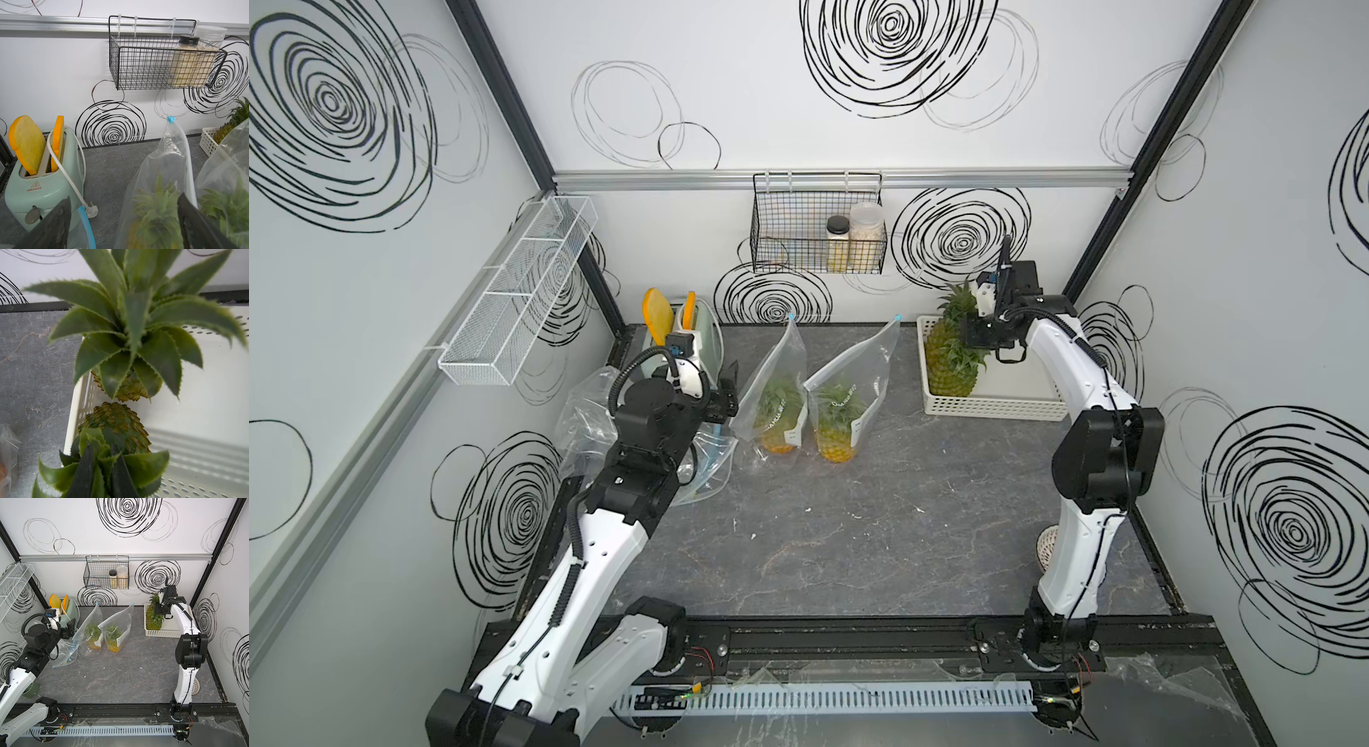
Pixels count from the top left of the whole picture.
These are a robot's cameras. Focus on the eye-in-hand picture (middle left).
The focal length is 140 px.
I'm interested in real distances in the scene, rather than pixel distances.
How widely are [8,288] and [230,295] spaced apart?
0.501 meters

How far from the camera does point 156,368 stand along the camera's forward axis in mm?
84

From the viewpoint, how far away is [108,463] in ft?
0.249

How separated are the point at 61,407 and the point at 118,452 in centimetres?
23.9

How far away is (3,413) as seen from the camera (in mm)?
281

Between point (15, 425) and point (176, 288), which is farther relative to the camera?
point (15, 425)

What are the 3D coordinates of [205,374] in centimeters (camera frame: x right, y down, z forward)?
(14.3, 0.1, 27.9)

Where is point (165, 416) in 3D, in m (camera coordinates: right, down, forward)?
(0.072, 0.074, 0.271)

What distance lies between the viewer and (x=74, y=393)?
7.97 inches

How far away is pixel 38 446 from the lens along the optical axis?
0.270 m

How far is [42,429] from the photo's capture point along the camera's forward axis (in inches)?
10.82

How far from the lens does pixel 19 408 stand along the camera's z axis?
0.927 feet

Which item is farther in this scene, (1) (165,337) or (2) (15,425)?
(2) (15,425)

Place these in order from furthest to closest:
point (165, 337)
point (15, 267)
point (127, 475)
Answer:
1. point (15, 267)
2. point (165, 337)
3. point (127, 475)

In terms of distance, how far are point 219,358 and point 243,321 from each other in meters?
0.067

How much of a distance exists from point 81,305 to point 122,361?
0.041 metres

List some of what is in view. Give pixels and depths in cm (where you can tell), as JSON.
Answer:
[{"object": "white crate", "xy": [229, 400], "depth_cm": 27.2}, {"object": "pineapple", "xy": [113, 423]}]

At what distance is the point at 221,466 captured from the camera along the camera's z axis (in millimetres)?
259
